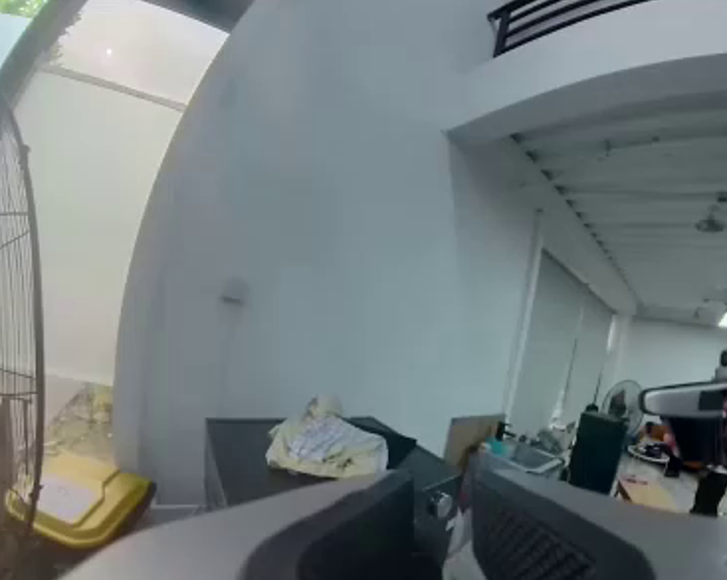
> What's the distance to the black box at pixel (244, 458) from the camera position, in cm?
approx. 65.1 centimetres
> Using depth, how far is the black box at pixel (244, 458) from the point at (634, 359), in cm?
approx. 562.7 centimetres
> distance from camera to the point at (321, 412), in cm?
approx. 83.6 centimetres
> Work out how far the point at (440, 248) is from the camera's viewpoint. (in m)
approx. 1.634 metres
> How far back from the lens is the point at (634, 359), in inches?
approx. 140.2 inches
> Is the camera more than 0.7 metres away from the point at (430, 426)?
yes
